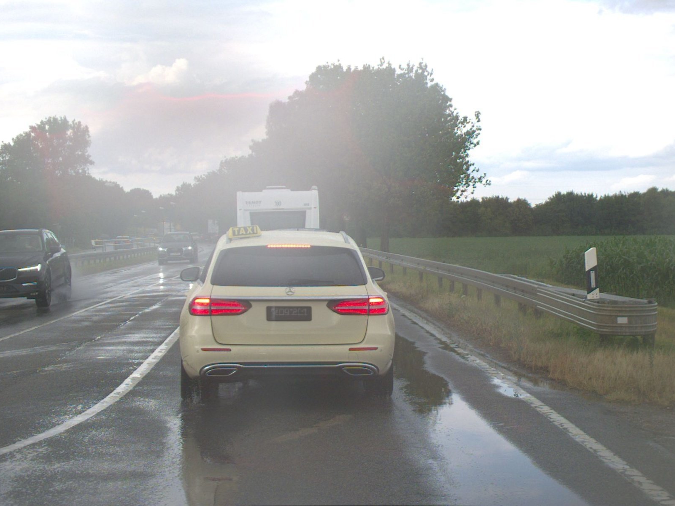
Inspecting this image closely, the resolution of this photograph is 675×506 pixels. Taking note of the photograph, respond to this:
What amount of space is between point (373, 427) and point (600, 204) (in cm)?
554

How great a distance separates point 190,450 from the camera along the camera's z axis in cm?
1141

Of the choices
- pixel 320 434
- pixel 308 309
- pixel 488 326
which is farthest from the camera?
pixel 488 326

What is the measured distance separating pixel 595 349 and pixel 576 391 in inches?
66.8

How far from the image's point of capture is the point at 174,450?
9.92 metres

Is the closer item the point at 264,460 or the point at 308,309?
the point at 264,460

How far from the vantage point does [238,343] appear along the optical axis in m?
11.5

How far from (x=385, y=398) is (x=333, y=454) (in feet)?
6.55

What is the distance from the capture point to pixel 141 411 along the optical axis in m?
11.9

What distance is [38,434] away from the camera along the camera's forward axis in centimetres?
1064

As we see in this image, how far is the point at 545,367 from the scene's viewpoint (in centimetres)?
1488

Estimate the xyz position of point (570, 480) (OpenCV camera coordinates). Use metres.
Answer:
(1.40, 1.36, 8.67)

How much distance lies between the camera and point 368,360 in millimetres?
11503

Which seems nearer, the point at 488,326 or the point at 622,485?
the point at 622,485

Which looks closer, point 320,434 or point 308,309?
point 320,434

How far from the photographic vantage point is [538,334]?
57.6 ft

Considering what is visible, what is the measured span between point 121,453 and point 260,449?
1.62 meters

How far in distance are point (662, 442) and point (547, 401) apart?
2.35m

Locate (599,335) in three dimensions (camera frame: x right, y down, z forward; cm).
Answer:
(312, 98, 1720)

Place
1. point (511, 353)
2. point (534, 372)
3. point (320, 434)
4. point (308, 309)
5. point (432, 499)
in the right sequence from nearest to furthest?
point (432, 499) < point (320, 434) < point (308, 309) < point (534, 372) < point (511, 353)

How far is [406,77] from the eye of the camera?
79812 millimetres

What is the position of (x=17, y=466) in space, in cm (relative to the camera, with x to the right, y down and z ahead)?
(-205, 136, 929)

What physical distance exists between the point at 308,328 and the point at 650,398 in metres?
3.13
